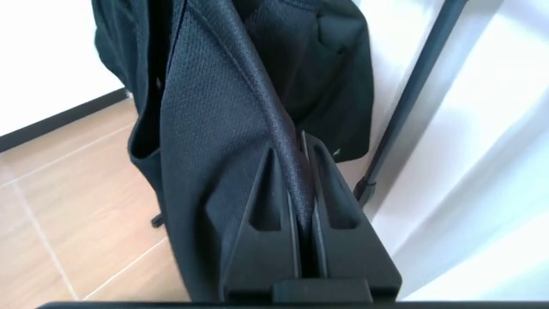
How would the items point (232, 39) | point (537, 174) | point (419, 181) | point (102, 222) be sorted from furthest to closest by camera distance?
point (102, 222) → point (419, 181) → point (537, 174) → point (232, 39)

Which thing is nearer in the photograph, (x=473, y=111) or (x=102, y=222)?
(x=473, y=111)

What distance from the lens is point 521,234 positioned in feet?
1.709

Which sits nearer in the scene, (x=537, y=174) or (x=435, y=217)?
(x=537, y=174)

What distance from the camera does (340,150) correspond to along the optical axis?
0.707 meters

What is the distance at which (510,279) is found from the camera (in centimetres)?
60.9

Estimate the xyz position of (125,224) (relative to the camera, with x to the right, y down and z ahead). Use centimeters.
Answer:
(-66.3, 30.8, 124.6)

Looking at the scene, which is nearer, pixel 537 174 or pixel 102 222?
pixel 537 174

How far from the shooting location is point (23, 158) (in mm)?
1428

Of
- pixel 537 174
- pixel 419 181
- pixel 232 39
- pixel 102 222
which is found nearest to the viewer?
pixel 232 39

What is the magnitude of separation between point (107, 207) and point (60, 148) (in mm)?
509

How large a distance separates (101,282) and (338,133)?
1.084 meters

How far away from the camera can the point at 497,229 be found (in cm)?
55.5

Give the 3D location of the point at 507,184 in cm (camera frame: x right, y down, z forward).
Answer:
(43.1, 5.2, 50.1)

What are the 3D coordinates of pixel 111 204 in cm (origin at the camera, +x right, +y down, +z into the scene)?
(-76.2, 22.9, 130.2)

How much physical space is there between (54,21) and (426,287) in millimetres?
1842

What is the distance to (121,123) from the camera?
1659 mm

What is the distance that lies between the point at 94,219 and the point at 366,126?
1239mm

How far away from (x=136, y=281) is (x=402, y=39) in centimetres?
121.2

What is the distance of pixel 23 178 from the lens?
1.350 metres

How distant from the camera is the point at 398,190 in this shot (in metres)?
0.718

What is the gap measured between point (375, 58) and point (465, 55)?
0.155 metres

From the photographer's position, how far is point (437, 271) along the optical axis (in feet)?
2.466
